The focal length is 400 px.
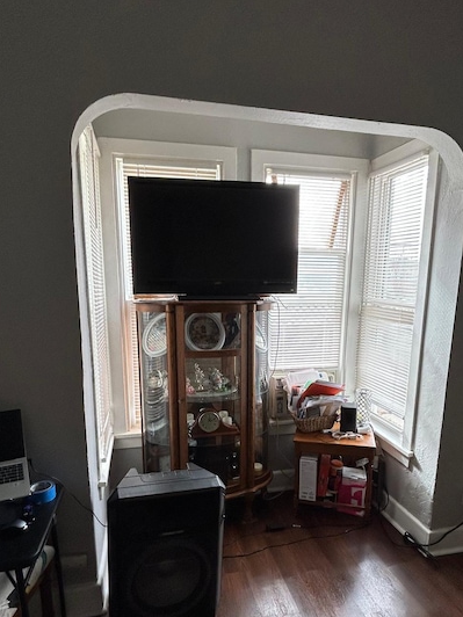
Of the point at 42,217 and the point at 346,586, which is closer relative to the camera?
the point at 42,217

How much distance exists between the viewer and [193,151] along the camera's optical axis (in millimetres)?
2534

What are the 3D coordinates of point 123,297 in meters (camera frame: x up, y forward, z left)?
(0.04, 2.49, 0.67)

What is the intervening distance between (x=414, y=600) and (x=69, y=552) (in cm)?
159

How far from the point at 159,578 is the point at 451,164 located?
7.39 ft

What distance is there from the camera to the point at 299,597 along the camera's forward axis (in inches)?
66.9

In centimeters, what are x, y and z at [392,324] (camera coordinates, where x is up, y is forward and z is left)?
(-12, 254, -104)

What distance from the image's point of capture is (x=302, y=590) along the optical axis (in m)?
1.74

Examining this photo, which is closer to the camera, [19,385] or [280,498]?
[19,385]

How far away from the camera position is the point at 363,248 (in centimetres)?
287

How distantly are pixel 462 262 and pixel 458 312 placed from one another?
0.24m

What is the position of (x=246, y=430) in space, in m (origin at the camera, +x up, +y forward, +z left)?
(-0.74, 2.27, -0.09)

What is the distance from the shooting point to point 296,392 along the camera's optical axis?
8.71 ft

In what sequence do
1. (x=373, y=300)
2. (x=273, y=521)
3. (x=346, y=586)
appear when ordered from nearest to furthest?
1. (x=346, y=586)
2. (x=273, y=521)
3. (x=373, y=300)

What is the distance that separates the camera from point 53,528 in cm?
151

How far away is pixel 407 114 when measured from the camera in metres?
1.78

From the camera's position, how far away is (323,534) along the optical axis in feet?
7.13

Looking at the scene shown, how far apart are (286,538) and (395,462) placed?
0.82 metres

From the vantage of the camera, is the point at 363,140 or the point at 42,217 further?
the point at 363,140

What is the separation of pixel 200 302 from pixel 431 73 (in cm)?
141

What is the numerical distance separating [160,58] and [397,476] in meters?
2.41

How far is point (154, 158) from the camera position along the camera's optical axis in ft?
8.25

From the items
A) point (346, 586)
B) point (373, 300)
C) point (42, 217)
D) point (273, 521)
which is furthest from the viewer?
point (373, 300)
